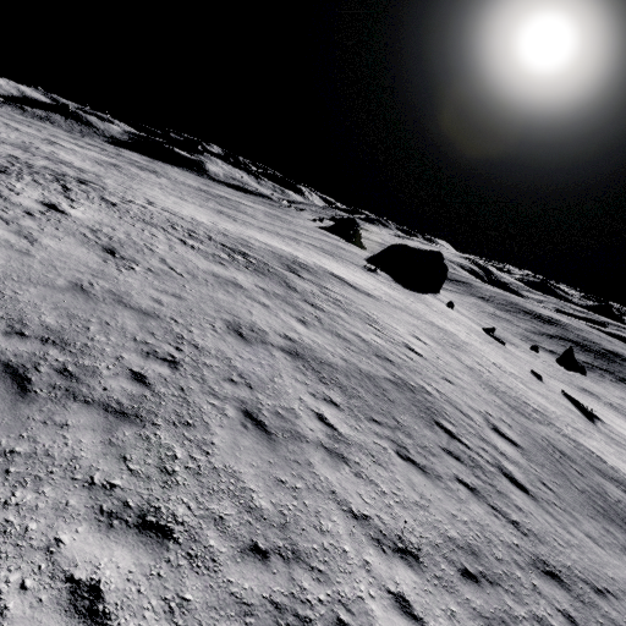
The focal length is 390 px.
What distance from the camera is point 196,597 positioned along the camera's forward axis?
4.59 meters

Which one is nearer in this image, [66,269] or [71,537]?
[71,537]

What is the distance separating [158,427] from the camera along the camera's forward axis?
22.1 ft

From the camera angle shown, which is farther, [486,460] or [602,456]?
[602,456]

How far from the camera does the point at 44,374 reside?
674cm

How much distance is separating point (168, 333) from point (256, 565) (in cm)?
606

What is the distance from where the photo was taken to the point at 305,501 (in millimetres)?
6626

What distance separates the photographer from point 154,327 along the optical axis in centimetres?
982

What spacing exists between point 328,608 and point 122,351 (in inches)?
235

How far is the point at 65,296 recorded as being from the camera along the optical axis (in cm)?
940

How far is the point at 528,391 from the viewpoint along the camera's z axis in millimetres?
24435

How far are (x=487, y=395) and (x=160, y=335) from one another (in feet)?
47.8

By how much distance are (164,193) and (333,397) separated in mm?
42829

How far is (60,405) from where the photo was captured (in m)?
6.27

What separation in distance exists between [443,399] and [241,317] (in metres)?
7.84

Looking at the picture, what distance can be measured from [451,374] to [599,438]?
39.2 ft

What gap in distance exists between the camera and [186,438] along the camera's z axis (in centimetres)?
678

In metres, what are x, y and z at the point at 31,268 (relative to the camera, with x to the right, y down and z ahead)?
(-7.17, -1.16, 10.03)

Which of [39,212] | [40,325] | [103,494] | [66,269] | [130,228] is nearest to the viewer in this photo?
[103,494]

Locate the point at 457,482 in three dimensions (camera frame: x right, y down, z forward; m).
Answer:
(3.62, 4.20, 9.96)

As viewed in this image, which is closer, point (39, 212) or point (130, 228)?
point (39, 212)

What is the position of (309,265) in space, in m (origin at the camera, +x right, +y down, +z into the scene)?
(-0.21, -3.58, 29.01)

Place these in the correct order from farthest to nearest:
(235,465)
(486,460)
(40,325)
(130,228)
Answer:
1. (130,228)
2. (486,460)
3. (40,325)
4. (235,465)
